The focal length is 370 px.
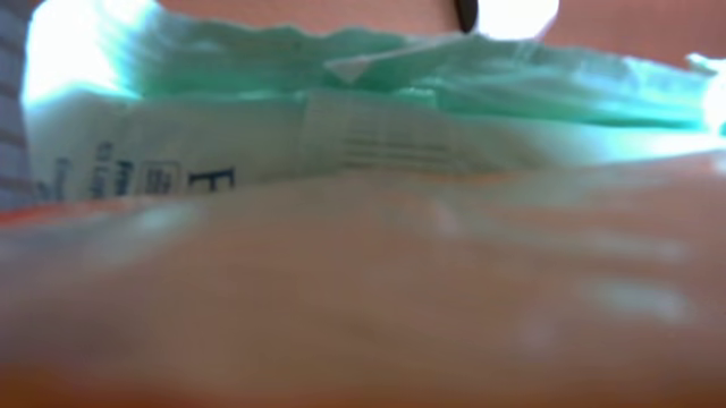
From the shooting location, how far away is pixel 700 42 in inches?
18.22

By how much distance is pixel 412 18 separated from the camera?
43.0cm

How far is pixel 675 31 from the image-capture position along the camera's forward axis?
1.513 feet

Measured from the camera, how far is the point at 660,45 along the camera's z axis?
458 millimetres

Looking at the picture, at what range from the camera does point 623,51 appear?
452mm

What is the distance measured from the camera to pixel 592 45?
449mm
